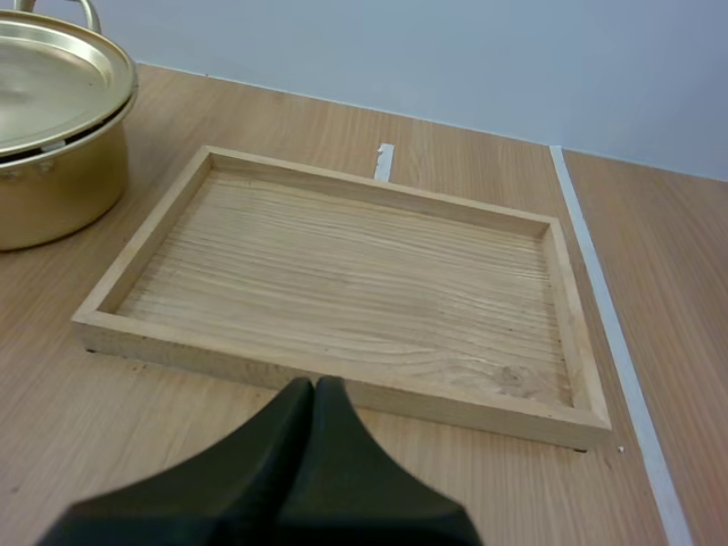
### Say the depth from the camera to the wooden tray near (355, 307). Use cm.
The camera is 25.7 cm from the wooden tray near (355, 307).

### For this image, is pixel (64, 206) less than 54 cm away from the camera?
yes

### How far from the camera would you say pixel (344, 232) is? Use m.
Looks like 0.297 m.

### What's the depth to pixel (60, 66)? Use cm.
About 27.1 cm.

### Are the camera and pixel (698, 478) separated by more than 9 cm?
yes

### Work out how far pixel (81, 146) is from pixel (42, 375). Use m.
I'd say 0.118 m.

